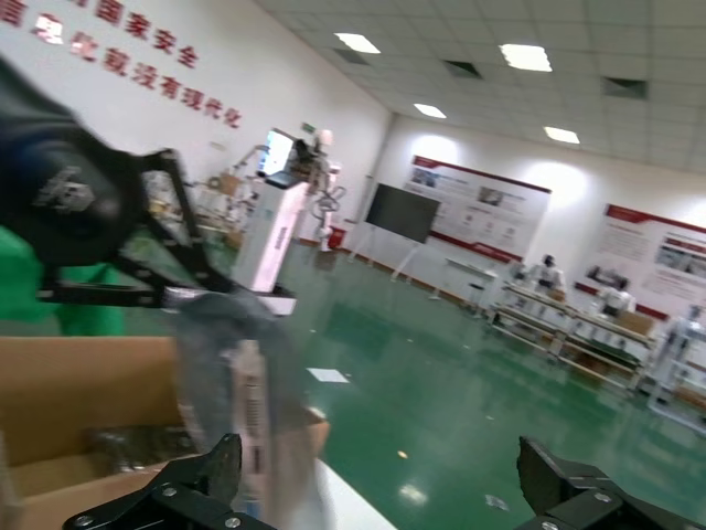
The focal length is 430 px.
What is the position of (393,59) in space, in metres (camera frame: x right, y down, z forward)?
(0.522, -2.870, 5.915)

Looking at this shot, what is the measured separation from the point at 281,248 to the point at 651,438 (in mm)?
3722

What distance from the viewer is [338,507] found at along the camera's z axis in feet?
2.050

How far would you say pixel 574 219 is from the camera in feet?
19.588

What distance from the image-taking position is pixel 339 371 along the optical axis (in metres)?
3.048

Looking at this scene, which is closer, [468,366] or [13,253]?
[13,253]

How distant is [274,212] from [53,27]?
3673mm

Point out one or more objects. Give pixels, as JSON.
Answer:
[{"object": "blurred bag", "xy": [226, 382]}]

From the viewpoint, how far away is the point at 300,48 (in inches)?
249.87

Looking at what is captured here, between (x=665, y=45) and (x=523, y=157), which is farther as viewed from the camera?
(x=523, y=157)

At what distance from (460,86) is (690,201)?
3246 mm

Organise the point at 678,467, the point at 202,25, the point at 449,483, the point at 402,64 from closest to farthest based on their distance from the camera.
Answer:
the point at 449,483 → the point at 678,467 → the point at 202,25 → the point at 402,64

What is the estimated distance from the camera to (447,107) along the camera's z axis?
671.9cm

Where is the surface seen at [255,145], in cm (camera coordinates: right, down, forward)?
(-144.6, -177.5, 624.7)

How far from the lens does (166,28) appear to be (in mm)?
5183

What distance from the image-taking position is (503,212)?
21.267 ft

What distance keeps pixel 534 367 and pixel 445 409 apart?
245.9 centimetres

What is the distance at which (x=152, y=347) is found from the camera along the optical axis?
0.569m
